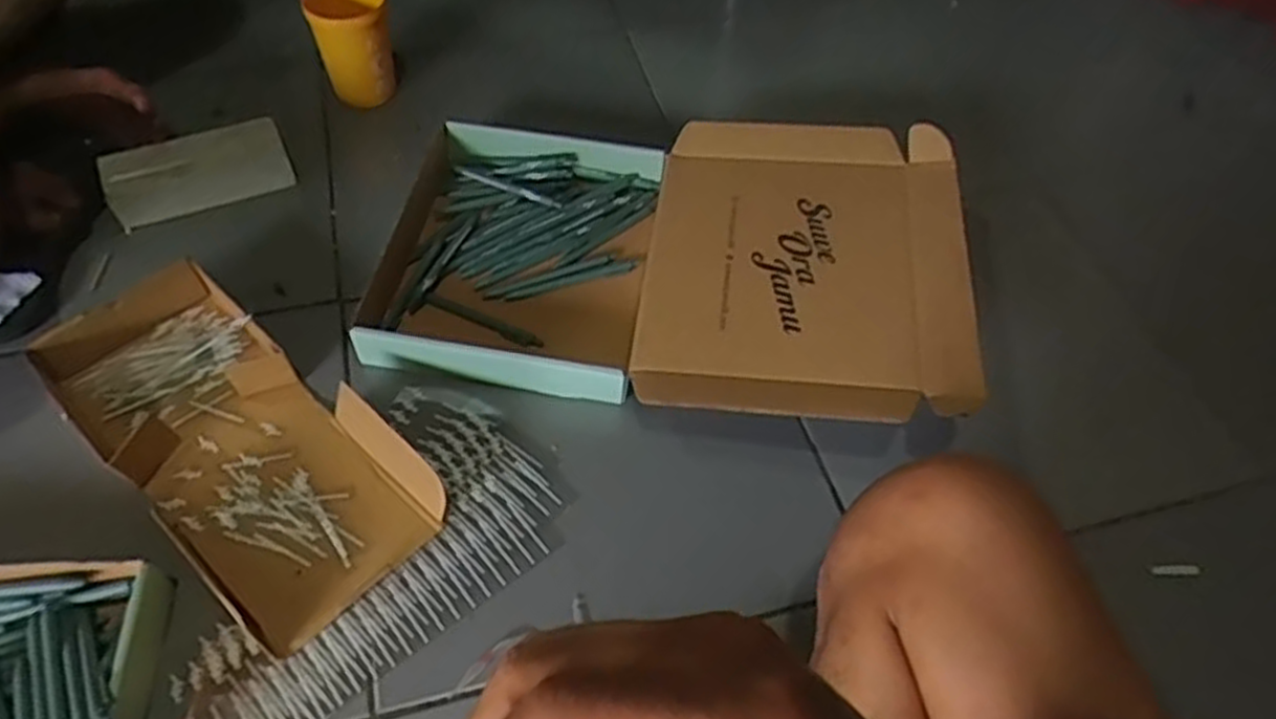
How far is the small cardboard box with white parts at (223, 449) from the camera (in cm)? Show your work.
Edges: (125, 292), (370, 588)
Physical span ≈ 32.8 cm
Apparent span = sqrt((370 - 125)^2 + (588 - 292)^2) = 384 px
Focal length ≈ 810 px
Depth = focal length * physical span / apparent span = 810 * 32.8 / 384 = 69.2 cm
